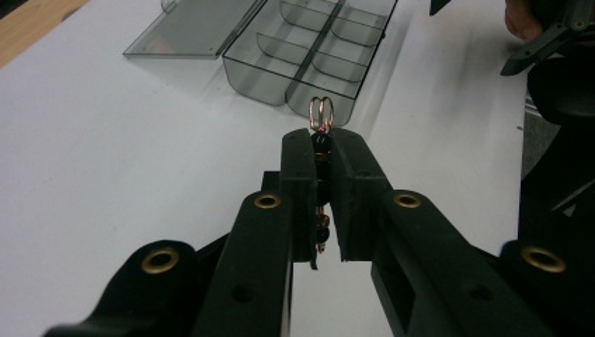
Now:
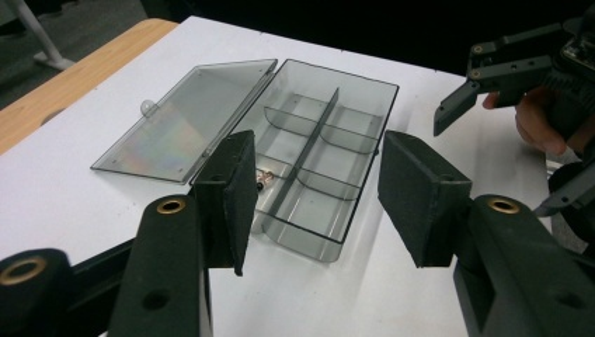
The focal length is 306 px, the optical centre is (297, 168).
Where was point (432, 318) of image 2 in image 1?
[423, 165]
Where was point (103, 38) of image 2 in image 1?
out of view
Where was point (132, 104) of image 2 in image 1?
[149, 4]
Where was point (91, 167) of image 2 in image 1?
[124, 53]
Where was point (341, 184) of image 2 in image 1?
[352, 65]
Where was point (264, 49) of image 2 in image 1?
out of view
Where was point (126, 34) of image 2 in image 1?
out of view
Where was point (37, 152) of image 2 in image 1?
[68, 41]
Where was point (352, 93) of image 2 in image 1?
out of view
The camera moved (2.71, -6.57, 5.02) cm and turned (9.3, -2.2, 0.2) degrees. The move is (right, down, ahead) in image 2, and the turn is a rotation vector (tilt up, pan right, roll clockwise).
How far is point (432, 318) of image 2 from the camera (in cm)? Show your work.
In image 1: (423, 165)
Lens distortion: small
Corrected for the turn = (423, 165) rotated by (-9.3, 2.2, -0.2) degrees = (439, 215)
Shift in y = 215 - 318 = -103 px
Pixels from centre = 215 - 168 = 47 px
Depth = (focal length * move down - pixels from centre * move ahead) / shift = (306 * (-6.57) - 47 * 5.02) / (-103) = (-2010.42 - 235.94) / (-103) = -2246.36 / (-103) = 21.8 cm
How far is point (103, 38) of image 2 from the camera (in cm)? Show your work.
In image 1: out of view, so can't triangulate
Estimated depth: about 160.3 cm
